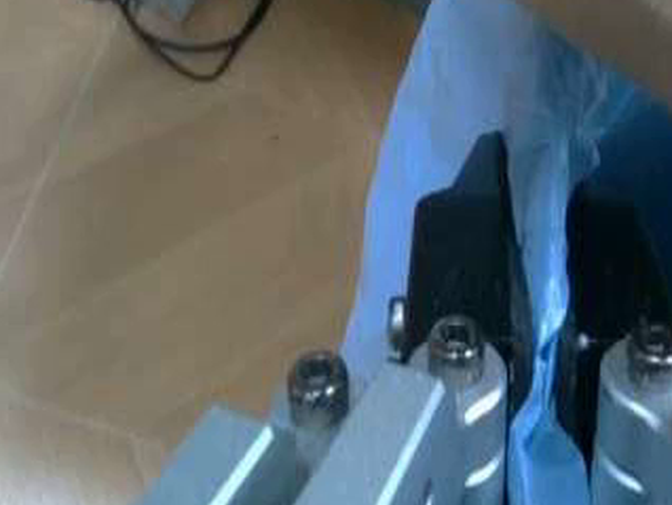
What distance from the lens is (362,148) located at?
1006mm

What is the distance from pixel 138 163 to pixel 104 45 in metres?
0.153

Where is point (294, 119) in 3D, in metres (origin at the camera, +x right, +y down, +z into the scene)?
(-0.055, -0.147, 1.014)

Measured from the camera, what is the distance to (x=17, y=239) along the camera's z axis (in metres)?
0.912

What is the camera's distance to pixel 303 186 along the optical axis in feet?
3.218

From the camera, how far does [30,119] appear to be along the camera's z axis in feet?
3.171

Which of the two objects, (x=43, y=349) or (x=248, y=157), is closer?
(x=43, y=349)

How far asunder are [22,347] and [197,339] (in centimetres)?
19.0

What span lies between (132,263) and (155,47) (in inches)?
10.01

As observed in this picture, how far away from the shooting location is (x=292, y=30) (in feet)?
3.493

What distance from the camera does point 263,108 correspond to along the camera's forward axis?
1014mm

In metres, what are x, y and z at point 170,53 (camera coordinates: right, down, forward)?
(-0.232, -0.216, 1.026)

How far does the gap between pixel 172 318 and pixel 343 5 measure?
1.494 ft

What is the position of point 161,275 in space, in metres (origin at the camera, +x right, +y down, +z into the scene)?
(-0.212, 0.019, 0.916)

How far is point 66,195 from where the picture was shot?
3.079ft

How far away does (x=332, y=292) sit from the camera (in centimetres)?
93.0

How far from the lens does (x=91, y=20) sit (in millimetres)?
1029

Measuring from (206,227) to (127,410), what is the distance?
0.642ft

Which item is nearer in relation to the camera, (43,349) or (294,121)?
(43,349)

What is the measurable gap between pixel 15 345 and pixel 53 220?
12.3cm
